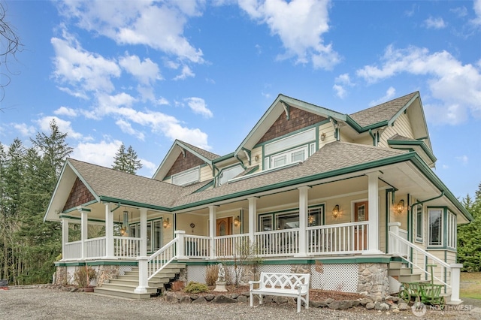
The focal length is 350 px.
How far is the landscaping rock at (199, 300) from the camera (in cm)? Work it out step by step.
Endpoints: (192, 301), (206, 300)
Physical size ≈ 38.5 cm
Size in the image = √((206 − 192)² + (301 − 300)²) = 14 px
Depth = focal length × physical size ÷ size in the image = 350 × 38.5 ÷ 14 = 962.5 cm
